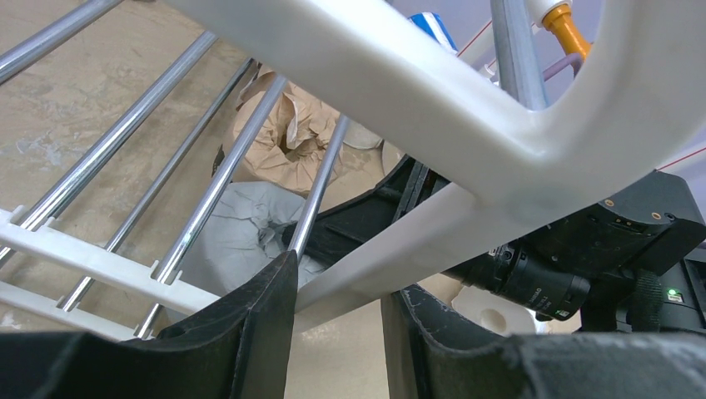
Is the spot at pixel [67, 166] less than 700mm away from where the picture was taken? (yes/no) Yes.
Is the spot at pixel [467, 235] at less than 130mm from the camera? (yes/no) Yes.
distance camera the spot at pixel [60, 96] 366mm.
Give the depth of the spot at pixel [155, 171] relative to the camera. 384mm.
Checking: how far is the spot at pixel [467, 235] from the spot at pixel [67, 166]? 402mm.
Compute the norm of the vector from the spot at pixel [399, 131] to the spot at pixel [60, 96]. 444mm.
need distance the spot at pixel [484, 342] to the spot at pixel [155, 171] 405mm.
distance from camera to the spot at pixel [232, 35]? 60mm.
